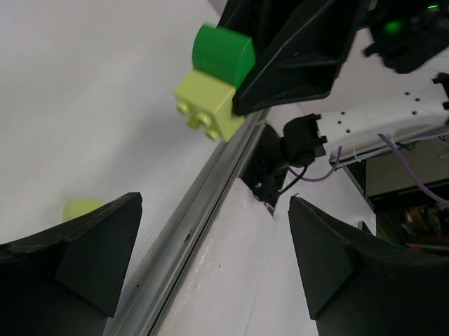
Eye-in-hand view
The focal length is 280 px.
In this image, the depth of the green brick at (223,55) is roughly 14.4 centimetres.
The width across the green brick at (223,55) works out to 3.4 centimetres.
